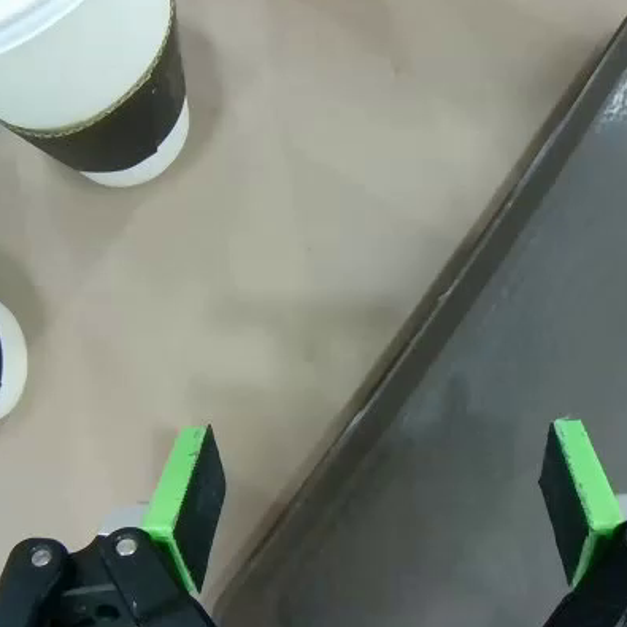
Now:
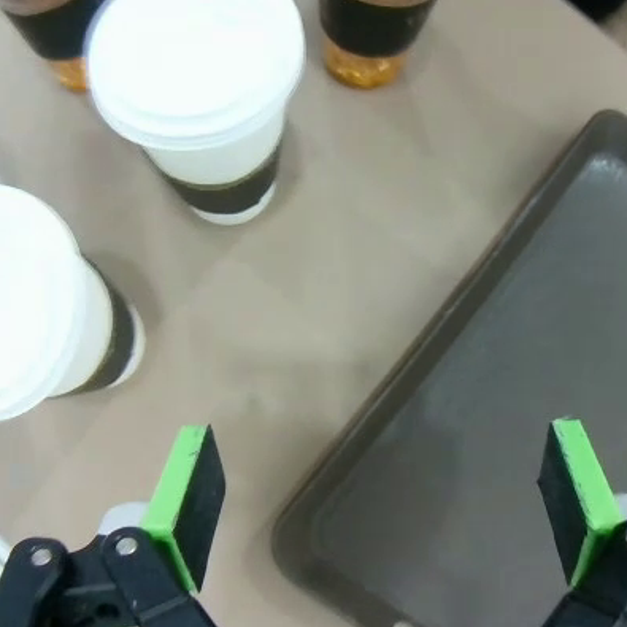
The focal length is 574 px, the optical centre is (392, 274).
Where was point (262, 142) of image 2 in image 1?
[116, 45]
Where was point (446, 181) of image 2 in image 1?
[433, 106]
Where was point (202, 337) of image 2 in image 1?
[100, 347]
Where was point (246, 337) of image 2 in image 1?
[159, 344]
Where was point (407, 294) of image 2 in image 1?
[383, 268]
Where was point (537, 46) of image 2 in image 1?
out of view
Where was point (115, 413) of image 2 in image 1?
[2, 455]
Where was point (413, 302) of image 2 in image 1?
[393, 279]
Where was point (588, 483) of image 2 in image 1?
on the gripper
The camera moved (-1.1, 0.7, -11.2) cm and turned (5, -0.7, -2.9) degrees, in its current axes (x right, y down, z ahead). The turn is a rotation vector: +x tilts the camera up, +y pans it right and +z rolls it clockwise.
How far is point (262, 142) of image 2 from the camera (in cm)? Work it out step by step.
Match in image 1: (116, 45)
Lens distortion: too large to triangulate
Depth ≈ 25.1 cm
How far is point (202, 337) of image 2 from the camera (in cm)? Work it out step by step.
Match in image 1: (100, 347)
Lens distortion: too large to triangulate
Depth ≈ 33.9 cm
